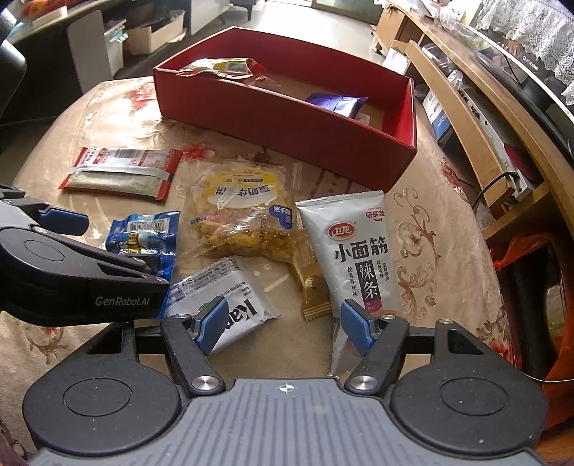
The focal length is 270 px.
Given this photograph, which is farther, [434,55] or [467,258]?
[434,55]

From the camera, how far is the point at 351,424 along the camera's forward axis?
0.043 meters

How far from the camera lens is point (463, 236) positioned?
261 millimetres

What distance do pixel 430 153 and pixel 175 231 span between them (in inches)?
12.98

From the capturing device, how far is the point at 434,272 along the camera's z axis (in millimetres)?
233

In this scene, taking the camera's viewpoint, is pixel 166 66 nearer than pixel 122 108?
Yes

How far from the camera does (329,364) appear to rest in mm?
184

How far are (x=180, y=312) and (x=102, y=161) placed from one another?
18.2 cm

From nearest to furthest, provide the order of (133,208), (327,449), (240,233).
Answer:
(327,449) < (240,233) < (133,208)

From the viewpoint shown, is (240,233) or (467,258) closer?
(240,233)

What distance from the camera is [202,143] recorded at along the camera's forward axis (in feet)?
0.848

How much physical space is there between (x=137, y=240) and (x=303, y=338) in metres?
0.146

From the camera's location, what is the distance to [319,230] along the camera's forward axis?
187 millimetres

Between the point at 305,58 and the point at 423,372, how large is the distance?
394 mm

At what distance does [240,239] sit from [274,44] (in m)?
0.308

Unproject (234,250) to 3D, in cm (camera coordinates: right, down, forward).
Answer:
(-3.9, 0.6, 19.9)

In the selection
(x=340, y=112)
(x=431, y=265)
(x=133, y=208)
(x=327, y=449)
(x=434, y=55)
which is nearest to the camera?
(x=327, y=449)

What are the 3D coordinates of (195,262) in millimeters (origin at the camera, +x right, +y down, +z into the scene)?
(-71, 15, 202)

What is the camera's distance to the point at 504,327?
0.718 ft

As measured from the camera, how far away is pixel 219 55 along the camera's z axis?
1.007ft

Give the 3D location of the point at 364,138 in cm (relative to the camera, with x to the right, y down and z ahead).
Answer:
(6.8, -9.1, 21.5)

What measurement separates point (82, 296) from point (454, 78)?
2.303ft

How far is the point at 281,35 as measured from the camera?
0.971 ft
